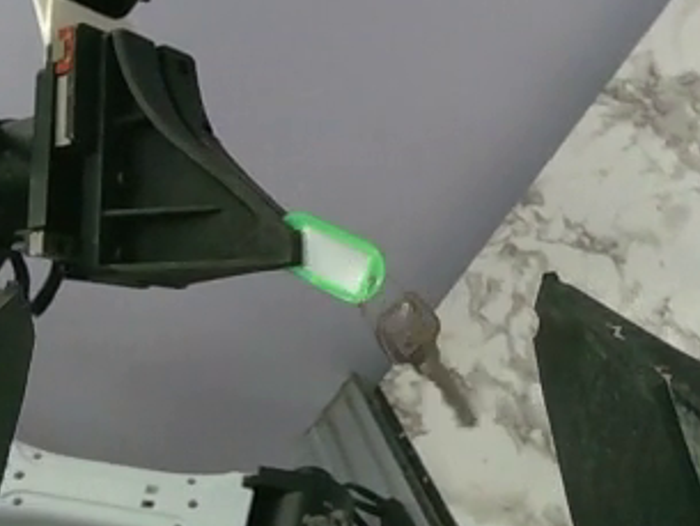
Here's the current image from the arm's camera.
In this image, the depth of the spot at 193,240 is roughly 33.9 centimeters.
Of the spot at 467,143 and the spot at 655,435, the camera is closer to the spot at 655,435.
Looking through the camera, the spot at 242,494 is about 60.3 centimeters away.
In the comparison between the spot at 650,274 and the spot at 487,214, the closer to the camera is the spot at 650,274.
